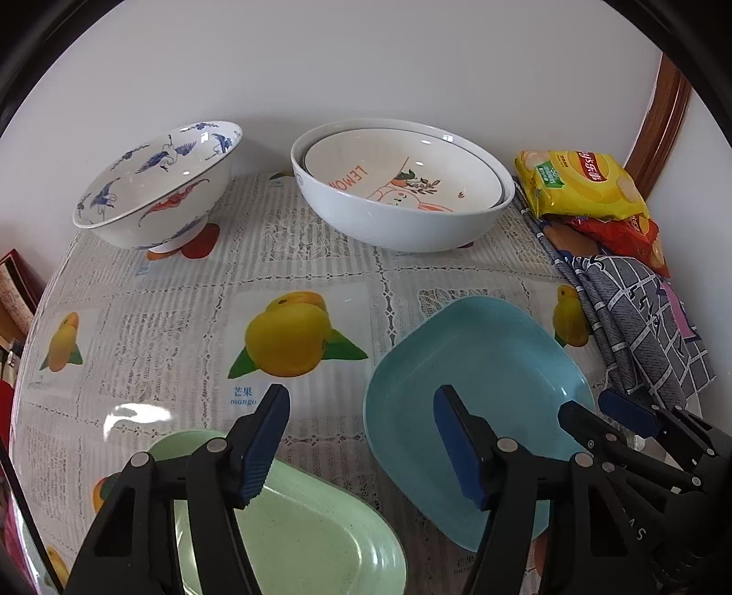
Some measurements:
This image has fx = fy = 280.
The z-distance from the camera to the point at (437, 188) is 272 millimetres.
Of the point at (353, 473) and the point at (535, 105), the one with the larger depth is the point at (535, 105).
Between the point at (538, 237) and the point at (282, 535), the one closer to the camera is the point at (282, 535).
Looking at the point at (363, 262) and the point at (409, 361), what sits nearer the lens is the point at (409, 361).
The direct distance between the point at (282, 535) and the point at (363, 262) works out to 199 millimetres.
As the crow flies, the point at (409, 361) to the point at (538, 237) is 240 millimetres.
